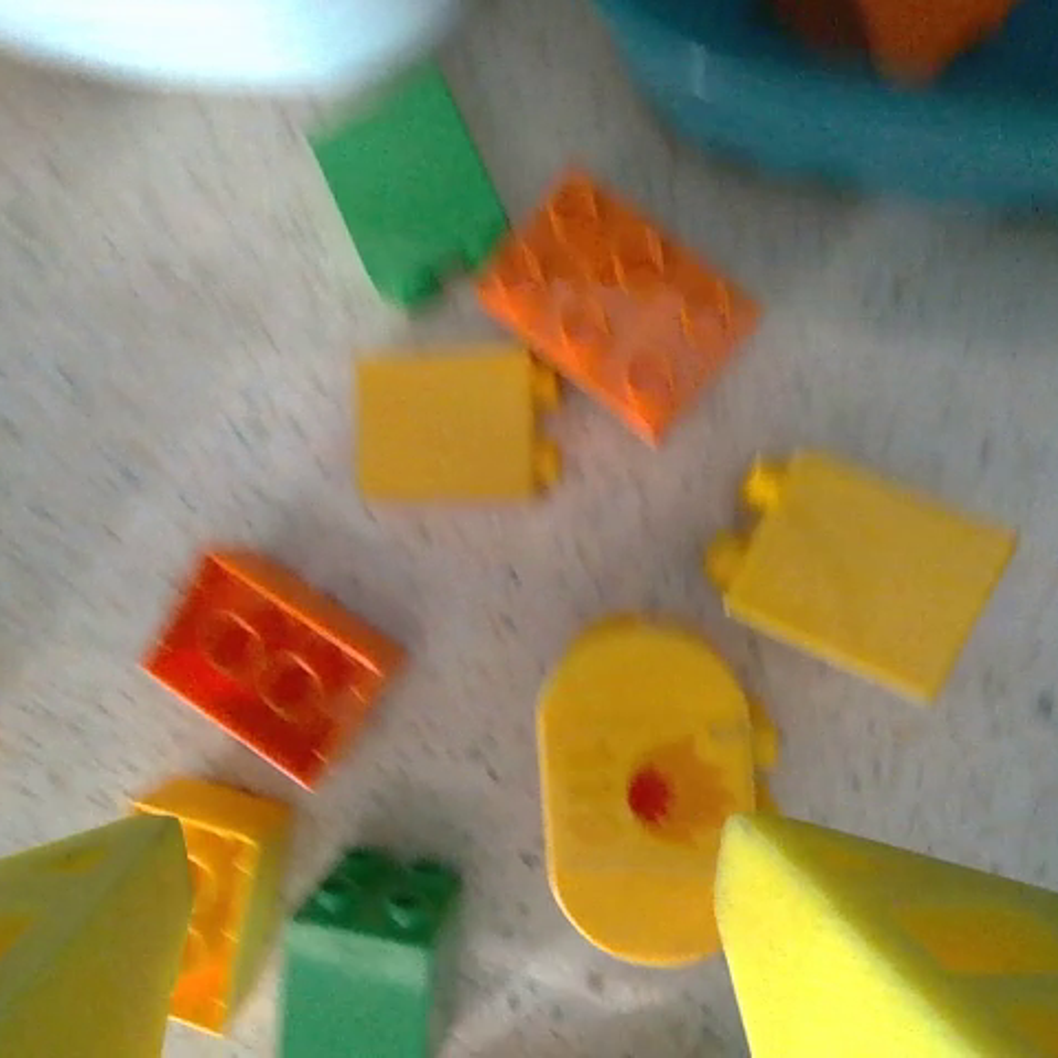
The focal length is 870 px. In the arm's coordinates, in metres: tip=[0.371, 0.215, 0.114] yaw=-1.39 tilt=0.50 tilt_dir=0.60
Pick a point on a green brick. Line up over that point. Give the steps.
Green brick: at (362, 959)
Going straight down, the gripper lands at: (531, 718)
Error right in the picture: about -0.035 m
Error up in the picture: about -0.051 m
Picture right, in the arm's axes = (cos(yaw), sin(yaw)) = (cos(-1.39), sin(-1.39)) = (0.180, -0.984)
Picture up, in the arm's axes = (-sin(yaw), cos(yaw)) = (0.984, 0.180)
Move = error right * picture right + error up * picture up = -0.035 * (0.180, -0.984) + (-0.051) * (0.984, 0.180) = (-0.056, 0.025) m
New position = tip + move = (0.371, 0.215) + (-0.056, 0.025) = (0.315, 0.240) m
Length of the move = sqrt((-0.056)^2 + 0.025^2) = 0.061 m
Lined up before moving (within 0.02 m)? 0.061 >= 0.02, so no
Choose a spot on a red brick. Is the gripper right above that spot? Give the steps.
Red brick: at (272, 664)
Going straight down, the gripper lands at: (531, 718)
Error right in the picture: about -0.058 m
Error up in the picture: about 0.007 m
Picture right, in the arm's axes = (cos(yaw), sin(yaw)) = (cos(-1.39), sin(-1.39)) = (0.180, -0.984)
Picture up, in the arm's axes = (-sin(yaw), cos(yaw)) = (0.984, 0.180)
Move = error right * picture right + error up * picture up = -0.058 * (0.180, -0.984) + 0.007 * (0.984, 0.180) = (-0.004, 0.058) m
New position = tip + move = (0.371, 0.215) + (-0.004, 0.058) = (0.367, 0.273) m
Length of the move = sqrt((-0.004)^2 + 0.058^2) = 0.058 m
Lined up (within 0.02 m)? 0.058 >= 0.02, so no
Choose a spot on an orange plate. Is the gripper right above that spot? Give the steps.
Orange plate: at (616, 305)
Going straight down, the gripper lands at: (531, 718)
Error right in the picture: about 0.015 m
Error up in the picture: about 0.079 m
Picture right, in the arm's axes = (cos(yaw), sin(yaw)) = (cos(-1.39), sin(-1.39)) = (0.180, -0.984)
Picture up, in the arm's axes = (-sin(yaw), cos(yaw)) = (0.984, 0.180)
Move = error right * picture right + error up * picture up = 0.015 * (0.180, -0.984) + 0.079 * (0.984, 0.180) = (0.080, -0.001) m
New position = tip + move = (0.371, 0.215) + (0.080, -0.001) = (0.451, 0.214) m
Length of the move = sqrt(0.080^2 + (-0.001)^2) = 0.080 m
Lined up (within 0.02 m)? 0.080 >= 0.02, so no
